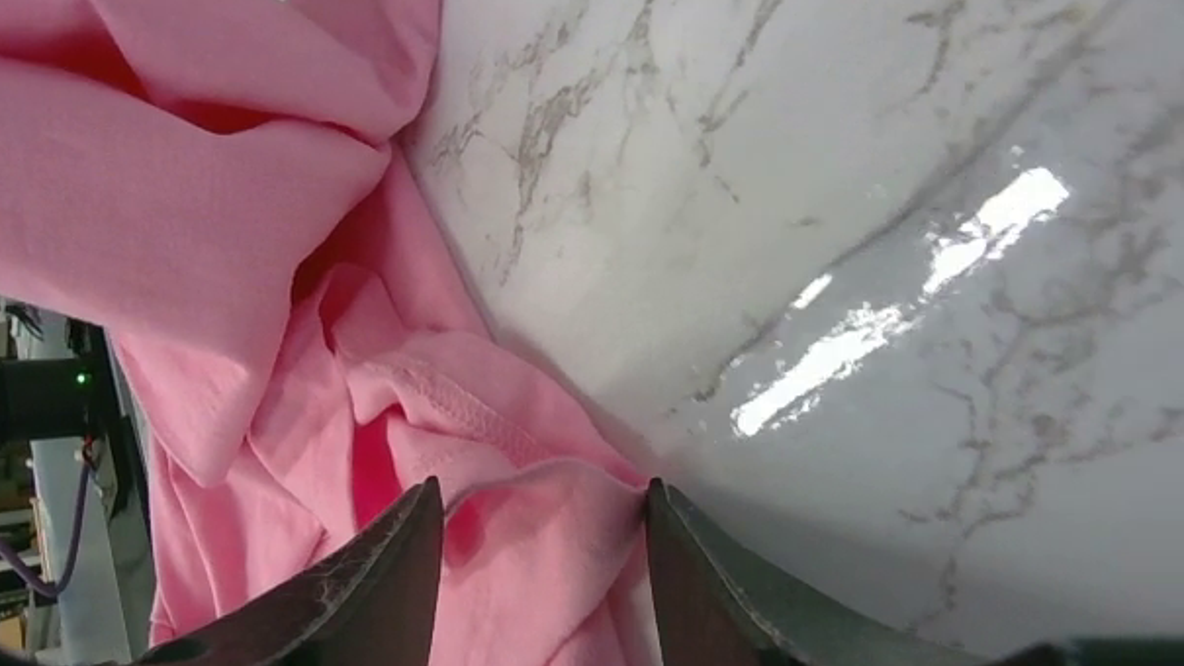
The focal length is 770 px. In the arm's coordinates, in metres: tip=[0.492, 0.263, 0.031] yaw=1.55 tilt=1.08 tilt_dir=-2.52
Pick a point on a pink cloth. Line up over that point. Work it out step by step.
Pink cloth: at (169, 165)
Going straight down, the gripper lands at: (583, 496)
Gap right in the picture: about -0.084 m
Gap up in the picture: about 0.073 m
Picture right, in the arm's axes = (cos(yaw), sin(yaw)) = (cos(1.55), sin(1.55)) = (0.021, 1.000)
Picture up, in the arm's axes = (-sin(yaw), cos(yaw)) = (-1.000, 0.021)
Move = gap right * picture right + gap up * picture up = -0.084 * (0.021, 1.000) + 0.073 * (-1.000, 0.021) = (-0.075, -0.082) m
Goal = tip + move = (0.492, 0.263) + (-0.075, -0.082) = (0.417, 0.181) m
Distance to move = sqrt((-0.075)^2 + (-0.082)^2) = 0.111 m
Lined up before moving (within 0.02 m)? 0.111 >= 0.02, so no
